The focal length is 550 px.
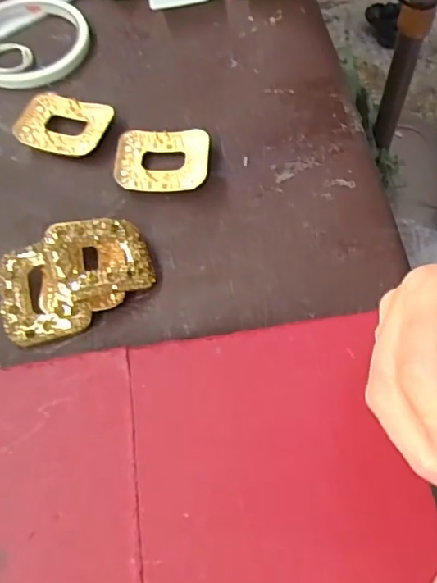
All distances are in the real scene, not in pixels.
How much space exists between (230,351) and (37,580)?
4.98 inches

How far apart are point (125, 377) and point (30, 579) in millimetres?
90

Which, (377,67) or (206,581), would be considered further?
(377,67)

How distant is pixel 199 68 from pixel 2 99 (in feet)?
0.471

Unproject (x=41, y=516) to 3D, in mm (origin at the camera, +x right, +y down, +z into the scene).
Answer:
(-77, 98, 258)

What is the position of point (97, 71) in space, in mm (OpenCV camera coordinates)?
(-90, -163, 401)

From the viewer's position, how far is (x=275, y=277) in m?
0.316

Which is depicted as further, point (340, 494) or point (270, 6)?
point (270, 6)

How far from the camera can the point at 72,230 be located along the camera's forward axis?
31.2 centimetres

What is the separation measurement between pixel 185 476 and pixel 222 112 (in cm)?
24.1

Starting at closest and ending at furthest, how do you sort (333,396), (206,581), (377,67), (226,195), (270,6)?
(206,581), (333,396), (226,195), (270,6), (377,67)

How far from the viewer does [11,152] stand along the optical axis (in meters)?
0.369

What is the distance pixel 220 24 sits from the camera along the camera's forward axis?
41.8 cm

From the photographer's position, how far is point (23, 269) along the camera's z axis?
1.032 feet

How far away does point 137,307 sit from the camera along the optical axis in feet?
1.035

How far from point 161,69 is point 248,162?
111mm

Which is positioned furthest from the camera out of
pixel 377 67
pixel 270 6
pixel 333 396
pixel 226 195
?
pixel 377 67

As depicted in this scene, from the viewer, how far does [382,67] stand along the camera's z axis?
4.431ft

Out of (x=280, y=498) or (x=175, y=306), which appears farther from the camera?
(x=175, y=306)

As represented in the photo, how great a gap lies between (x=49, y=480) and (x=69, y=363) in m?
0.054

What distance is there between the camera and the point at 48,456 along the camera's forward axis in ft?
0.880

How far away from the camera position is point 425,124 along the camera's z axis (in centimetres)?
122.7

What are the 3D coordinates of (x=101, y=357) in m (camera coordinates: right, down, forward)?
(-0.059, 0.033, 0.286)
